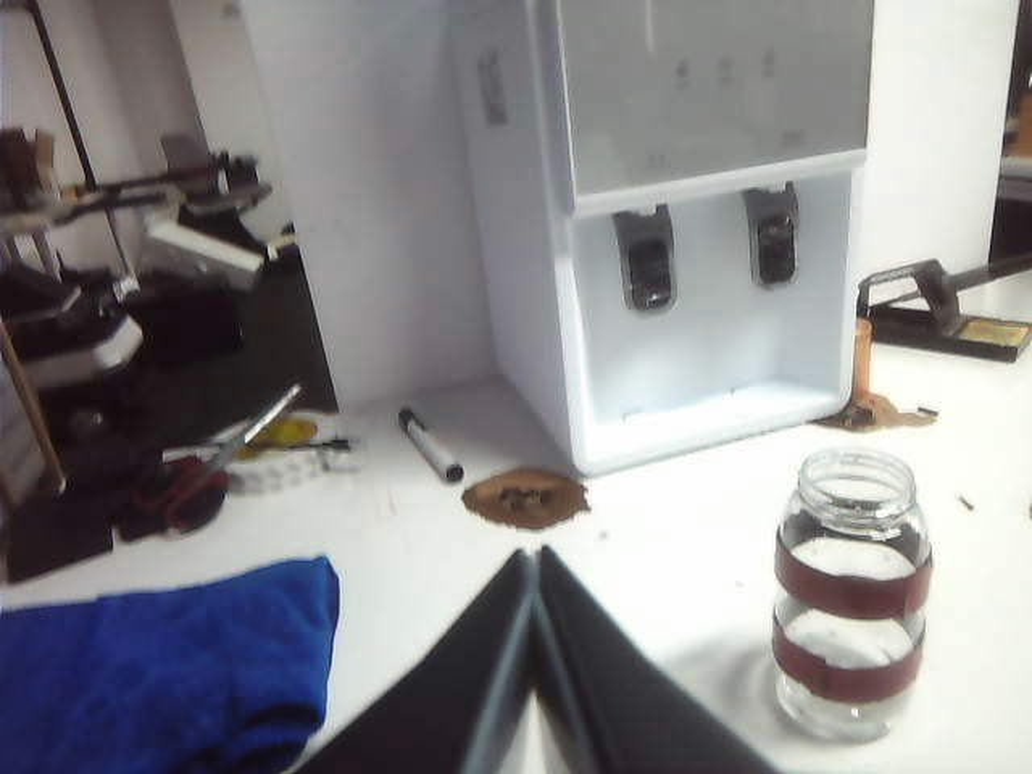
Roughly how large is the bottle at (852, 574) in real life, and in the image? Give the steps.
Real size ≈ 13.5 cm
Edges: (847, 739), (857, 450)
Size in the image = √((857 − 847)² + (739 − 450)²) = 289 px
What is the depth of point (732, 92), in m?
0.49
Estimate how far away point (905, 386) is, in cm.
67.7
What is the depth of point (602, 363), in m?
0.61
